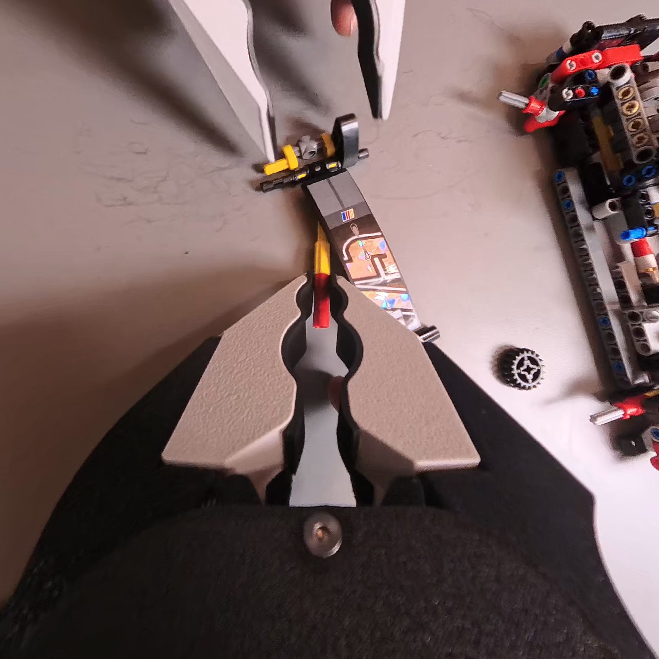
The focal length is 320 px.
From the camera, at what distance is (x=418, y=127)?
0.167 metres

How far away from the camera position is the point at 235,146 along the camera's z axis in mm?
151

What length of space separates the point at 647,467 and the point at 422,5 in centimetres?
27.9

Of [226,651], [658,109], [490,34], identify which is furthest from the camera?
[490,34]

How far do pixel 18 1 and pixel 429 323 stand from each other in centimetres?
24.5

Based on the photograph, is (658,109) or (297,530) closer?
(297,530)

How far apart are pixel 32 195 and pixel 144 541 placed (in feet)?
0.531

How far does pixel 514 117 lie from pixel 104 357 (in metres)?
0.244

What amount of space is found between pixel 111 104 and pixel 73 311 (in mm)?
98

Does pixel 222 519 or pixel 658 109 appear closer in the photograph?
pixel 222 519

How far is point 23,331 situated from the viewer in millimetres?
135

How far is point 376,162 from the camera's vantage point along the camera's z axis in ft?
0.533

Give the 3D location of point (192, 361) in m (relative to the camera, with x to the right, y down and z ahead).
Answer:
(-0.037, 0.008, 0.087)

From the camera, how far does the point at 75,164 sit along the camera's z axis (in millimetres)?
140

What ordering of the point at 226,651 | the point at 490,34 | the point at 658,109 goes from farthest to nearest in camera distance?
the point at 490,34 → the point at 658,109 → the point at 226,651

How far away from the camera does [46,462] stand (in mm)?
136

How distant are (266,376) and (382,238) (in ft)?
0.306

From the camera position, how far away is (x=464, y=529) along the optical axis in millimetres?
53

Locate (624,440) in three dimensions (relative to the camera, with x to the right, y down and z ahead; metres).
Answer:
(0.150, 0.055, 0.173)

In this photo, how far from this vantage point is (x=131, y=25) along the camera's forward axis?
14.4cm

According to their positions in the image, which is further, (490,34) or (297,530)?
(490,34)

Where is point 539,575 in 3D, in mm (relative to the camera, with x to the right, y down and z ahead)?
(29, 34, 49)

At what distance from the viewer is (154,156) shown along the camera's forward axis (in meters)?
0.145
